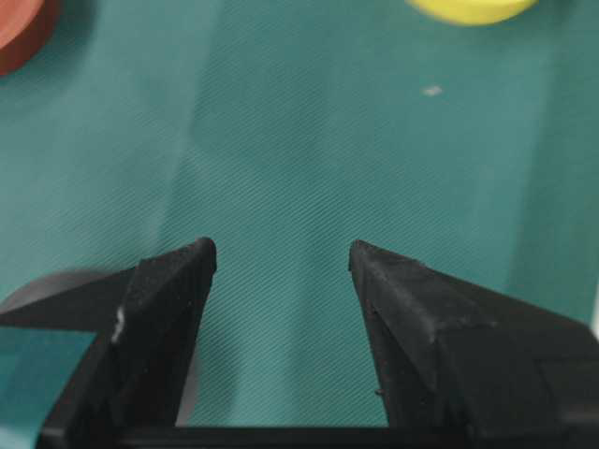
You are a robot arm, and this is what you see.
Identify whichever of the spot at pixel <567, 357> and the spot at pixel <367, 233> lies farther from the camera. Tell me briefly.

The spot at pixel <367, 233> sits farther back.

Identify whichever of the spot at pixel <460, 402> and the spot at pixel <234, 371> lies farther from the camera. Tell me briefly.

The spot at pixel <234, 371> sits farther back.

Identify whichever of the spot at pixel <354, 79> and the spot at pixel <556, 318> lies farther from the camera. Tell me briefly.

The spot at pixel <354, 79> sits farther back.

What's the range from the camera to the spot at pixel <332, 112> (centimetres)? Tell me briefly.

Roughly 22.8cm.

How far would I have to move to get from the spot at pixel <460, 402> to the spot at pixel <354, 79> in a straight line (centimetres)? Tell me briefly.

Close to 16.6cm.

What is the distance between the spot at pixel <556, 318> and the spot at pixel <367, 233>, measured point to point (centimetres)? Tell me briefly.

Approximately 13.3cm.

